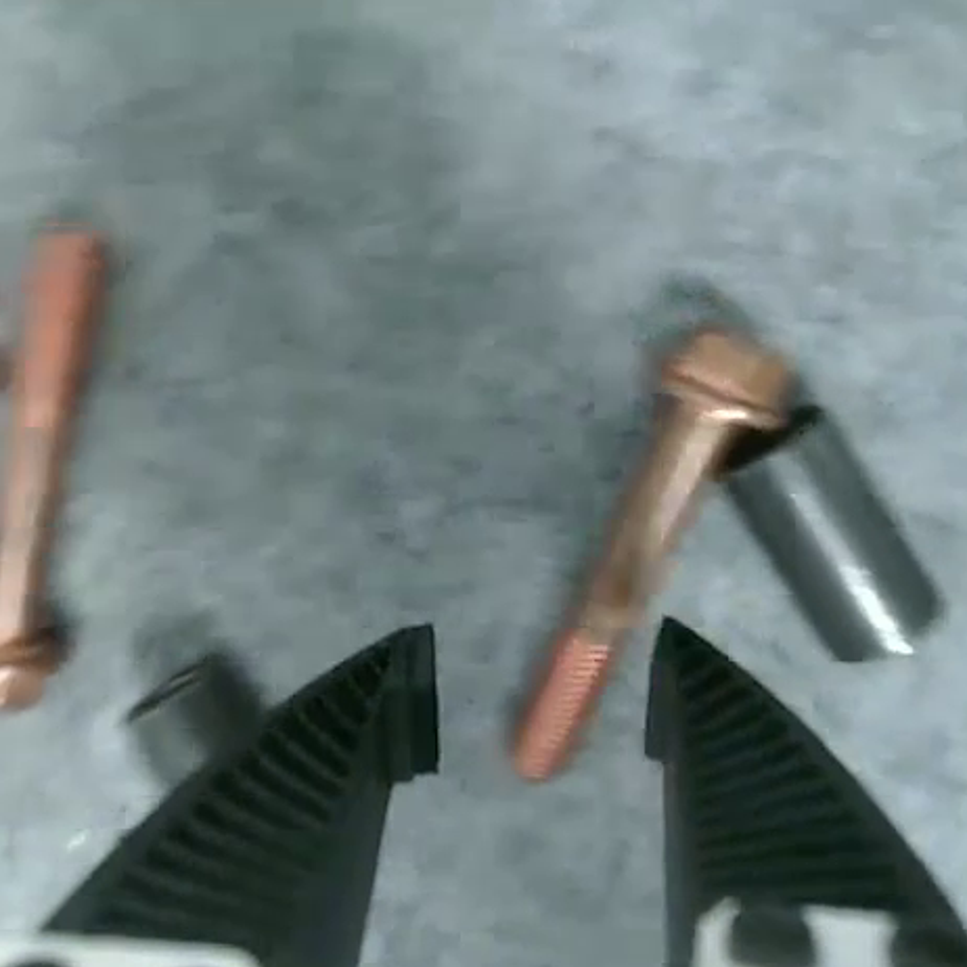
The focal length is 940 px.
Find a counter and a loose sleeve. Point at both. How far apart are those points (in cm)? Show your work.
Counter: at (453, 178), depth ≈ 13.9 cm
Loose sleeve: at (829, 541), depth ≈ 12.9 cm
Gap across the image ≈ 7.4 cm
Depth gap = 13.9 − 12.9 = 1.0 cm
Straight-line distance = √(gap across the image² + depth gap²) = √(7.4² + 1.0²) = 7.5 cm
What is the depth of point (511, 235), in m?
0.140
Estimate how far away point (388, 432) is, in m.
0.148
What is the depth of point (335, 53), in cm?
13.8
